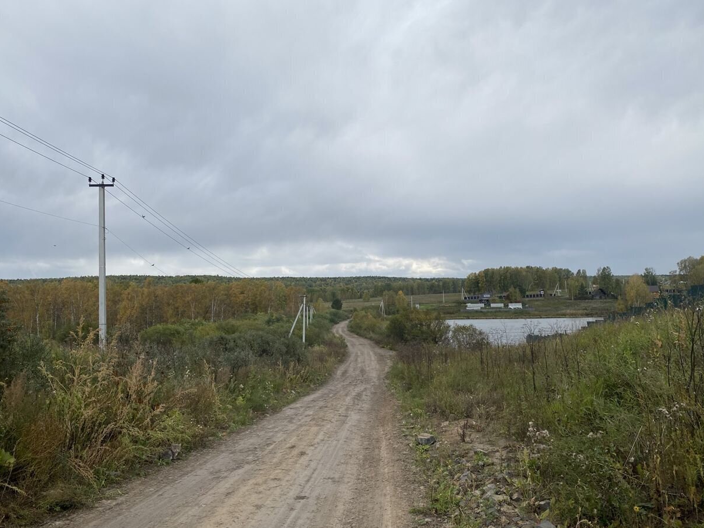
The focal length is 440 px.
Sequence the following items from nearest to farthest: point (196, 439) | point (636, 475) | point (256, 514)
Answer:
1. point (636, 475)
2. point (256, 514)
3. point (196, 439)

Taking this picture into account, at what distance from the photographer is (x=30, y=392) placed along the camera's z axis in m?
6.69

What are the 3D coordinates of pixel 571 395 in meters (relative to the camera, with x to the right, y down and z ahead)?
(3.28, 1.97, 6.52)

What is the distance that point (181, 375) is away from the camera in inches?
497

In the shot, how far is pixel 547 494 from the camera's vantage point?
478cm

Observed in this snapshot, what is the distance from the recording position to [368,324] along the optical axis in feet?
234

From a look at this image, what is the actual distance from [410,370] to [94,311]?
78.5 meters

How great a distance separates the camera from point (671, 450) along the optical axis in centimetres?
393

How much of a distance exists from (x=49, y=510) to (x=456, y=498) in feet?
16.3

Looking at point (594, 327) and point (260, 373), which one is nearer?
point (594, 327)

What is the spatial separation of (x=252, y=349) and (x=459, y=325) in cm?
2281

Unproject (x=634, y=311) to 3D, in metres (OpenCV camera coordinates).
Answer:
(7.29, 1.25, 11.24)

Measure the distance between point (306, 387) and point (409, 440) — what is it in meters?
11.5

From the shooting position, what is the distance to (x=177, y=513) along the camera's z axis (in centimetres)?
527

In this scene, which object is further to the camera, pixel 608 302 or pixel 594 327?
pixel 608 302

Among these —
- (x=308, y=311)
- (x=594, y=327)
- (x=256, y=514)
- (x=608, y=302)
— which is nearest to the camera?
(x=256, y=514)

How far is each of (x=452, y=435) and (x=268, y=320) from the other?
54304 mm

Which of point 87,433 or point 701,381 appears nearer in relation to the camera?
point 701,381

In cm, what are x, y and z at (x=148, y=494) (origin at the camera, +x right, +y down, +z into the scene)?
(-281, 318, 604)

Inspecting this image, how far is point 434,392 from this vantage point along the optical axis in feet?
42.2

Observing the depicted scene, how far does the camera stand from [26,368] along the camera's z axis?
7.51 meters

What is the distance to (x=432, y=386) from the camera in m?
14.0

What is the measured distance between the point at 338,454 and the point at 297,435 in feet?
6.64
